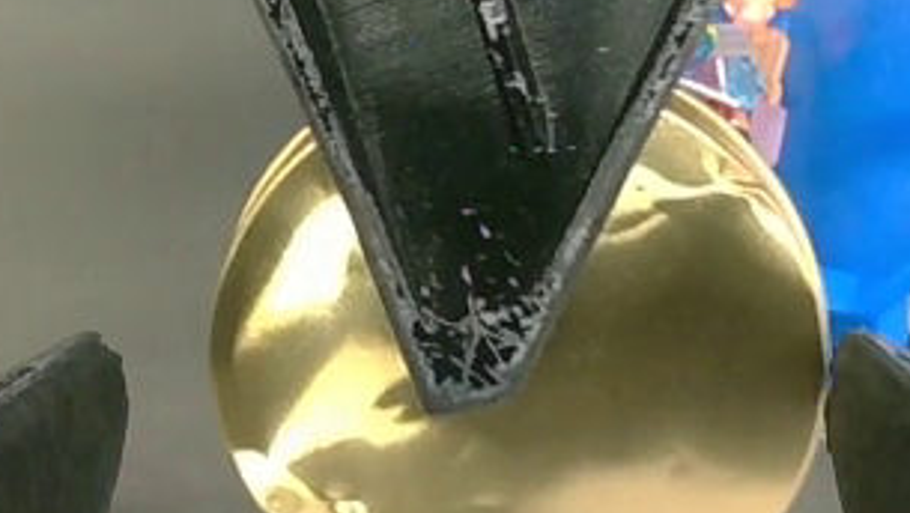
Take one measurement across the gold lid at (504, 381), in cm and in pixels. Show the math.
Real size ≈ 8.1 cm
Edges: (223, 410), (825, 348)
Size in pixels = √((825 − 223)² + (410 − 348)²) = 605 px
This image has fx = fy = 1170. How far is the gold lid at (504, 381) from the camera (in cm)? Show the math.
Depth = focal length × real size ÷ size in pixels = 1170 × 8.1 ÷ 605 = 15.7 cm
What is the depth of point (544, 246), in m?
0.142
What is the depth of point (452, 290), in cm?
14.4
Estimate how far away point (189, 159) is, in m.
0.383
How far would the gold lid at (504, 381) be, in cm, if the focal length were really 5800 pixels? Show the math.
Depth = focal length × real size ÷ size in pixels = 5800 × 8.1 ÷ 605 = 77.7 cm
